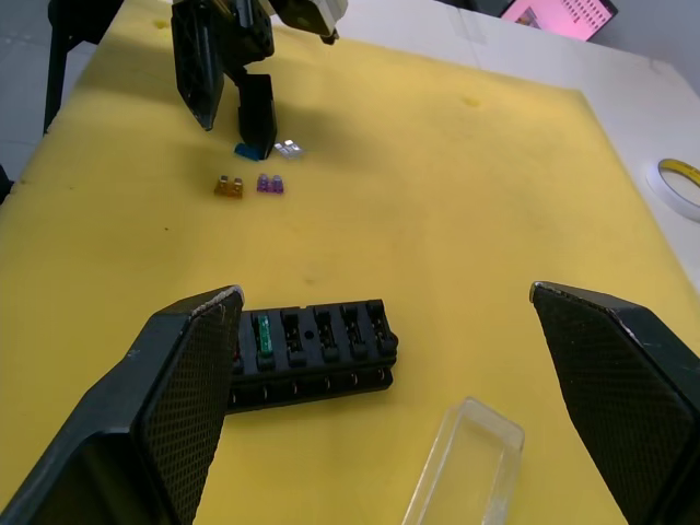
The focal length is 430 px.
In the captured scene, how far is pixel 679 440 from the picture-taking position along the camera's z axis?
5.8 cm

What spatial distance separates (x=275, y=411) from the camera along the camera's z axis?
0.219 metres

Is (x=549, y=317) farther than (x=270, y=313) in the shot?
No

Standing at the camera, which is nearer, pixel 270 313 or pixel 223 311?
pixel 223 311

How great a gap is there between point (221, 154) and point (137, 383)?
27.6 cm

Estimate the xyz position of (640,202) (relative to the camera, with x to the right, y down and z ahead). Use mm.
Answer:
(298, -58, 433)

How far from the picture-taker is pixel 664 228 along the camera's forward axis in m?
0.417

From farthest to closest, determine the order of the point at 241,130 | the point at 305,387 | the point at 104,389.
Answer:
the point at 241,130
the point at 305,387
the point at 104,389

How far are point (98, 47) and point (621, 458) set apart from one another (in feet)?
1.431

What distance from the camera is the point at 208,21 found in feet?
0.834

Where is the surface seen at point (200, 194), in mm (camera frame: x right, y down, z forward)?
(-101, -44, 285)

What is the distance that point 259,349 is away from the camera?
197 mm

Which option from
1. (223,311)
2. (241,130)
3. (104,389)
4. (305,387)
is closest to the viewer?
(104,389)

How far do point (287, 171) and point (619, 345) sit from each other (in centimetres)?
27.9

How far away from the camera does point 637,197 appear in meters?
0.437

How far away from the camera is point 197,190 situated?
28.6 cm

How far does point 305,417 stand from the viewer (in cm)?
22.1

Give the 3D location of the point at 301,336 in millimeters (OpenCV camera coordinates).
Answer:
(-24, 38, 207)

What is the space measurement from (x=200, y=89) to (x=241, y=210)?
0.079 metres

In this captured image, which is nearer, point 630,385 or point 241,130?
point 630,385

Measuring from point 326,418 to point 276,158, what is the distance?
0.195 metres

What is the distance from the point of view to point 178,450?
65mm

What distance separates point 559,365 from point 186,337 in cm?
7.8
